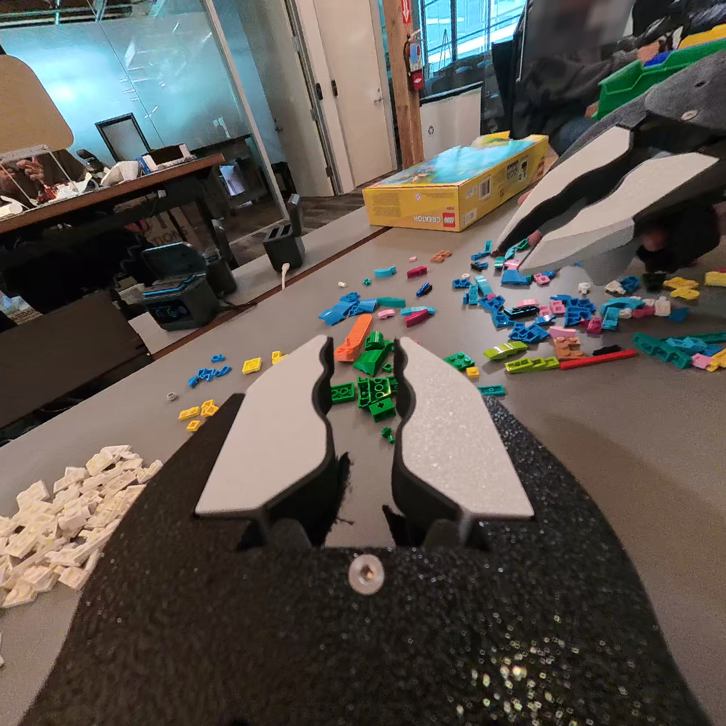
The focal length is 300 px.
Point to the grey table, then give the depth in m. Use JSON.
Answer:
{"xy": [589, 452], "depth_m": 0.163}

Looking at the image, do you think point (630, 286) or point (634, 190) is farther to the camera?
point (630, 286)

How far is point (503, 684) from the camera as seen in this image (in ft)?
0.128

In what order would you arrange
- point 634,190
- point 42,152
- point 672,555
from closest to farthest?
point 672,555, point 634,190, point 42,152

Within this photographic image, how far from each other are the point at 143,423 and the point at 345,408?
185mm

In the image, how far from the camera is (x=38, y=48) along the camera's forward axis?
7.399 feet

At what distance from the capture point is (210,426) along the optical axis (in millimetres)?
82

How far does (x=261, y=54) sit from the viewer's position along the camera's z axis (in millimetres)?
3705

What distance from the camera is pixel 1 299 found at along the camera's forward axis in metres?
2.680

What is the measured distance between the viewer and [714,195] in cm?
14.5

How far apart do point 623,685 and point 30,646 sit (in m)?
0.250

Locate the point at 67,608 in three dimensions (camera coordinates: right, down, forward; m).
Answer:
(-0.157, 0.130, 0.162)

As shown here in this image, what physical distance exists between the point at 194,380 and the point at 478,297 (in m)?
0.287

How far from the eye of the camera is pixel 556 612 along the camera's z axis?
4.5cm

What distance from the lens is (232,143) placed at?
3.342m

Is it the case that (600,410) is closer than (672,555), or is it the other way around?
(672,555)

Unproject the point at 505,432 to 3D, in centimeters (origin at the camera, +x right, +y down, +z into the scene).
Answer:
(3.8, 1.9, 8.1)

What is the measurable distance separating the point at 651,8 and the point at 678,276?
107.04 inches

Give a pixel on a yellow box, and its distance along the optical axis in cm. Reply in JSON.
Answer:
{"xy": [455, 188], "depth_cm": 40.2}
